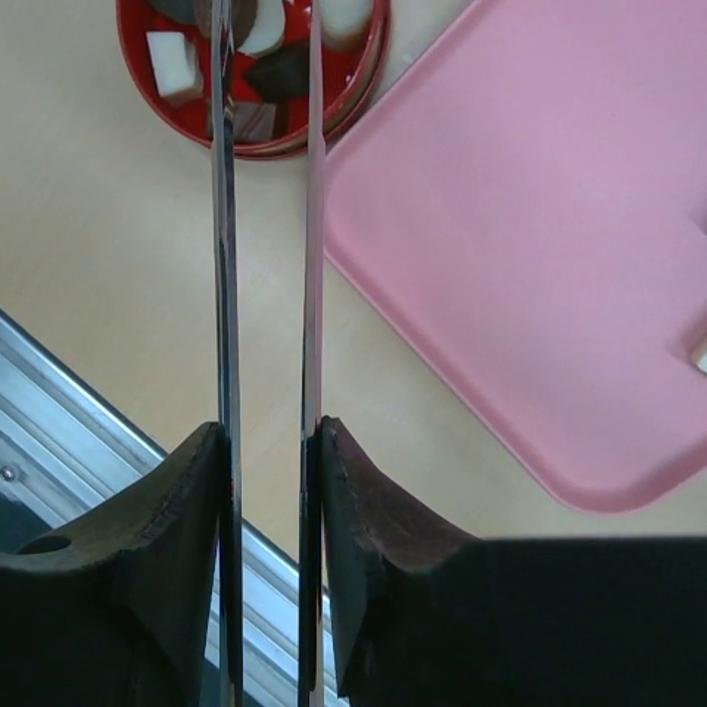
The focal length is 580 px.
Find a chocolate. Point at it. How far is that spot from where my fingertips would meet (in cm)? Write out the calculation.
Where the fingertips would meet: pixel (272, 433), depth: about 14.9 cm
Chocolate: pixel (279, 77), depth: about 24.4 cm
Forward = object depth - fingertip depth = 24.4 - 14.9 = 9.5 cm
Right of the fingertips: about -0.1 cm
Down from the fingertips: about -13.7 cm
Straight-line distance = sqrt(forward^2 + right^2 + down^2) = sqrt(9.5^2 + (-0.1)^2 + (-13.7)^2) = 16.7 cm
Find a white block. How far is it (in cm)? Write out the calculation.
Location: (174, 58)
Opposite edges: (153, 71), (197, 60)
Apparent size = sqrt((197 - 153)^2 + (71 - 60)^2) = 45 px
Physical size: about 2.0 cm
Depth = focal length * physical size / apparent size = 580 * 2.0 / 45 = 25.8 cm
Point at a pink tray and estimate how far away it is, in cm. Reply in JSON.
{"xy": [528, 198], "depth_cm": 25.3}
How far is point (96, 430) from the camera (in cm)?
33.1
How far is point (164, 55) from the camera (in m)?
0.245
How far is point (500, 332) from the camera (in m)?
0.270
